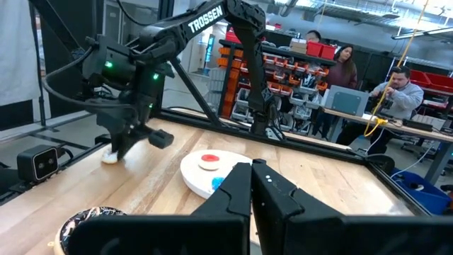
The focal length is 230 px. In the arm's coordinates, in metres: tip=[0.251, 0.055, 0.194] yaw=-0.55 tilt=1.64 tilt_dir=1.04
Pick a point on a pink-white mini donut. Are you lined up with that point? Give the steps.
Pink-white mini donut: pixel (110, 157)
Going straight down, the gripper lands: below the picture
Offset right in the picture: about -0.220 m
Offset up in the picture: about 0.323 m
Picture right, in the arm's axes = (cos(yaw), sin(yaw)) = (cos(-0.55), sin(-0.55)) = (0.853, -0.523)
Picture up, in the arm's axes = (-sin(yaw), cos(yaw)) = (0.523, 0.853)
Move = offset right * picture right + offset up * picture up = -0.220 * (0.853, -0.523) + 0.323 * (0.523, 0.853) = (-0.019, 0.391) m
New position = tip + move = (0.251, 0.055) + (-0.019, 0.391) = (0.232, 0.446) m
Length of the move = sqrt((-0.019)^2 + 0.391^2) = 0.391 m
Lined up (within 0.02 m)? 0.391 >= 0.02, so no
